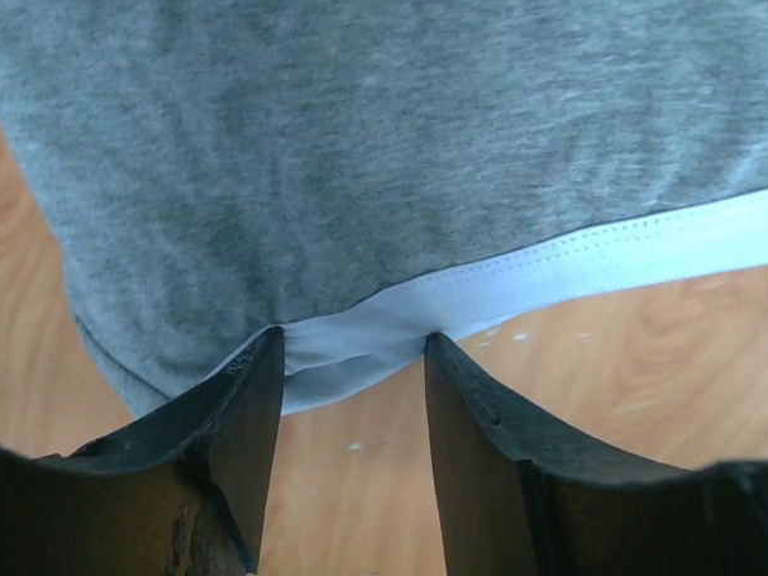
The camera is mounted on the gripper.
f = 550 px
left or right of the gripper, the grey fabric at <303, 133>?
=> Left.
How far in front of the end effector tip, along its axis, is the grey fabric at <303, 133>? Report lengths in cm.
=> Roughly 1.9cm.
